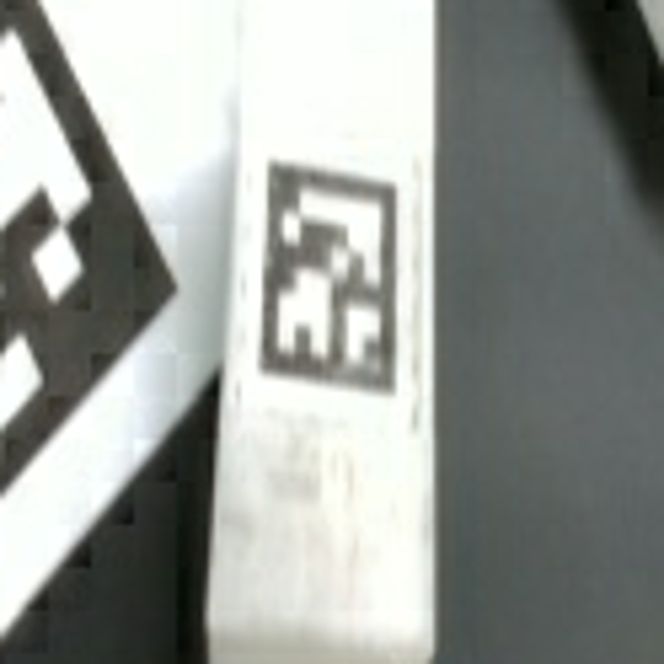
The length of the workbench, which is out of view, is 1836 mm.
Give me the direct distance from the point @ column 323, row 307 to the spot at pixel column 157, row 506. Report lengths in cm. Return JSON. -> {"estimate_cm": 4.0}
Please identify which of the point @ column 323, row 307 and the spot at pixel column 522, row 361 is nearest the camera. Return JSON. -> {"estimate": "point @ column 323, row 307"}
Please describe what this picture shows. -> The picture shows a white, bar-shaped object bearing a square black-and-white marker, with part of a larger marker on a white surface to its left and a dark grey surface behind.
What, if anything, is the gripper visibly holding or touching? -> Nothing that can be clearly seen
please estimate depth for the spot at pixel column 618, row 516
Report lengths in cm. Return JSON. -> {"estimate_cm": 15.2}
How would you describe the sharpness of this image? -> The image is blurry and appears to be of low resolution.
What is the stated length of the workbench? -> The stated length of the workbench is 1836 mm.
